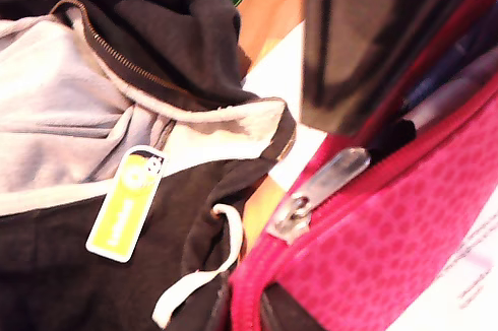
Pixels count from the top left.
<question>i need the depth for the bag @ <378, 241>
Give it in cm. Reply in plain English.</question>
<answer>The camera sees the bag @ <378, 241> at a depth of 13.7cm.</answer>
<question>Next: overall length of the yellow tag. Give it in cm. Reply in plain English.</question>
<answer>The longest visible dimension of the yellow tag is 10.1cm.</answer>
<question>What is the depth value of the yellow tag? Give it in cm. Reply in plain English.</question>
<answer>The yellow tag has a depth from the camera of 38.2cm.</answer>
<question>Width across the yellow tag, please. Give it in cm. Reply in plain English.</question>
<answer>The breadth of the yellow tag is about 3.5cm.</answer>
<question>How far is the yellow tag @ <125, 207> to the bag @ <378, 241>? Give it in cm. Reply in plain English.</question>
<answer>The Euclidean distance from the yellow tag @ <125, 207> to the bag @ <378, 241> measures 27.8cm.</answer>
